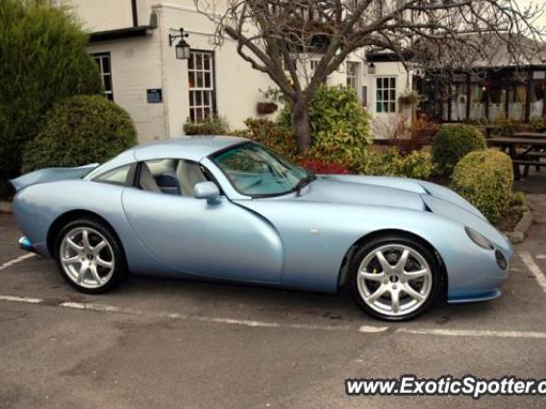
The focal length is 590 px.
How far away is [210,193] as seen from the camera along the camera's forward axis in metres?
4.64

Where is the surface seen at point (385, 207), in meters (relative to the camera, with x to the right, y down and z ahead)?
(0.87, 0.03, 4.52)

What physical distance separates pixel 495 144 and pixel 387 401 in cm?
961

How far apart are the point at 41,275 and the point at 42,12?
566 centimetres

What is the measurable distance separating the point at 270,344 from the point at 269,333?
0.19m

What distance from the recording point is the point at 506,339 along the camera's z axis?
13.5ft

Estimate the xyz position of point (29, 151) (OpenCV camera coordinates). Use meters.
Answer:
(-3.83, -0.84, 9.25)

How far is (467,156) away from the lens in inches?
320

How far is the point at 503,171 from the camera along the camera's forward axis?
751cm

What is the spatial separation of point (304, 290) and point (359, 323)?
0.51 meters

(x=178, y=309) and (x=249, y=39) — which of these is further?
(x=249, y=39)

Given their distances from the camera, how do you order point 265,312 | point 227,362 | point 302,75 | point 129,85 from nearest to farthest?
point 227,362 → point 265,312 → point 129,85 → point 302,75

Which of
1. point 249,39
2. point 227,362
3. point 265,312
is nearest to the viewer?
point 227,362

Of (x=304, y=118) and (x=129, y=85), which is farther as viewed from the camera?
(x=129, y=85)

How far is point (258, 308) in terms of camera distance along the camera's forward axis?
4861 mm

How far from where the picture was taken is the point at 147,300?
514 cm

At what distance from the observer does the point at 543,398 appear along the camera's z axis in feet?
10.9

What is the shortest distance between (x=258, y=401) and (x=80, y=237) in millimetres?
2639

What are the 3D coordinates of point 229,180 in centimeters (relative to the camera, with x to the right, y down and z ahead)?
(-36, -20, 489)

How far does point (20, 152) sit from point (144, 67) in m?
3.65

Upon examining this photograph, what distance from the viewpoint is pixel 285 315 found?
15.4ft

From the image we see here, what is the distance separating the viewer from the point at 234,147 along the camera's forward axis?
542cm

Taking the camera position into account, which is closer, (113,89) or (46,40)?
(46,40)
